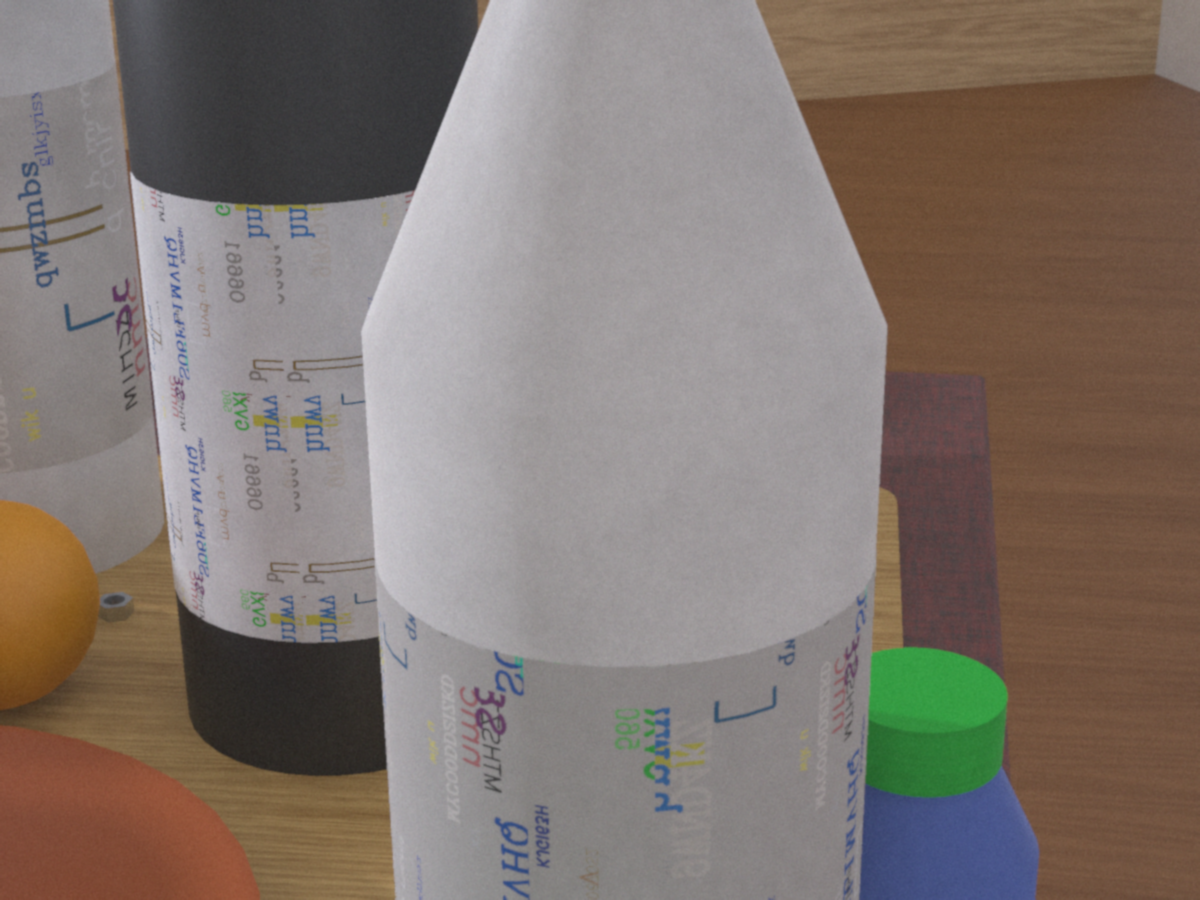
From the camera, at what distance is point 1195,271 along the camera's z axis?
3.19 meters

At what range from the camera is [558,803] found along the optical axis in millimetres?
275

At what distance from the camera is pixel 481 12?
4071mm

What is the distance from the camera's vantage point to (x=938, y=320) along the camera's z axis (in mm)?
2986

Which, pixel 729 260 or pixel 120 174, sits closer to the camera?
pixel 729 260

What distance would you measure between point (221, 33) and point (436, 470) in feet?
0.69

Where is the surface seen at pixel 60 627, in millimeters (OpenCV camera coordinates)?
(-146, 48, 530)

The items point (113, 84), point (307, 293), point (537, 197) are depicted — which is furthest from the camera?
point (113, 84)

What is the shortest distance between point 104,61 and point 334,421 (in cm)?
17.8

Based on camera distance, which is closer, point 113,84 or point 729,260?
point 729,260

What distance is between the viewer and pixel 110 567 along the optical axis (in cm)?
63.0

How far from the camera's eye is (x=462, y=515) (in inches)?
10.40

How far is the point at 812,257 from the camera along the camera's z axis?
0.26m

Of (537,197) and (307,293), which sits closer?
(537,197)

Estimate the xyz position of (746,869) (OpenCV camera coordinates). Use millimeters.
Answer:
(21, 60, 282)

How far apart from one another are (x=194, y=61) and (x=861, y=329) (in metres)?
0.23

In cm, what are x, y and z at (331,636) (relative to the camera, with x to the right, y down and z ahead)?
(-6.8, 4.7, 50.0)

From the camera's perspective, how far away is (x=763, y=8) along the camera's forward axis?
4230 mm

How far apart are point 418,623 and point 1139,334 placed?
9.104 ft

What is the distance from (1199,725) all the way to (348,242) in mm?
1606

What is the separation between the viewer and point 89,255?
0.59 metres

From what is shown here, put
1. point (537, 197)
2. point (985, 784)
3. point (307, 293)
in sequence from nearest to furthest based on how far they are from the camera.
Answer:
point (537, 197) < point (985, 784) < point (307, 293)

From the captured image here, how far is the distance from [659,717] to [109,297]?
1.254ft
